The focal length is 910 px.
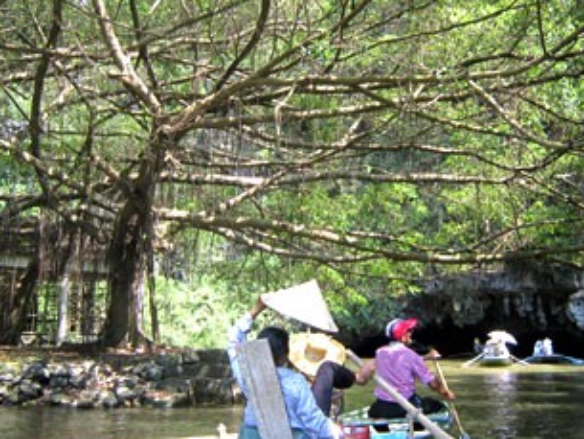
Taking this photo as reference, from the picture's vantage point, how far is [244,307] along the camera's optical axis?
2289 centimetres

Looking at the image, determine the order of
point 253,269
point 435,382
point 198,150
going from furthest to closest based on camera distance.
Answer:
point 253,269
point 198,150
point 435,382

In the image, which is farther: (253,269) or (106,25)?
(253,269)

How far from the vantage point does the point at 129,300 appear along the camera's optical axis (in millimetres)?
14287

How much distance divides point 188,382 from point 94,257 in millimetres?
3180

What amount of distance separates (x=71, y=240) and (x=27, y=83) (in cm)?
267

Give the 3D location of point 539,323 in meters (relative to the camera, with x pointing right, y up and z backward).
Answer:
(8.75, -3.67, -31.83)

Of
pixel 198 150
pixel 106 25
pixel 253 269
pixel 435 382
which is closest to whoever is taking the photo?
pixel 435 382

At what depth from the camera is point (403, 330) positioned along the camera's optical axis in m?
8.36

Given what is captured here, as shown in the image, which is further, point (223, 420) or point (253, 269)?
point (253, 269)

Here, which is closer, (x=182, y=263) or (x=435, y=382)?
(x=435, y=382)

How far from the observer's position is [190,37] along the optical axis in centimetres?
1228

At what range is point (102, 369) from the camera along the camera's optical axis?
1327 cm

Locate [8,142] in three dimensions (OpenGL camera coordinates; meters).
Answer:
(-4.01, 1.09, -13.38)

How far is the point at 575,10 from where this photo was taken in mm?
8192

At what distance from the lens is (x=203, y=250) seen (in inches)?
710

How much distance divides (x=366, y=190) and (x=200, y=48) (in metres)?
3.74

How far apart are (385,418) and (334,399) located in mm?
536

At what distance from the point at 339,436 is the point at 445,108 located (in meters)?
6.29

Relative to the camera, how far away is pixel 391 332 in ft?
27.6

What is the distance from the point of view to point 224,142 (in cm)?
1479

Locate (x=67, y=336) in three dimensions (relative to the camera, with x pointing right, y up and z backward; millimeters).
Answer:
(-4690, -2458, -19678)

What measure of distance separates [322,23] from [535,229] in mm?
3989
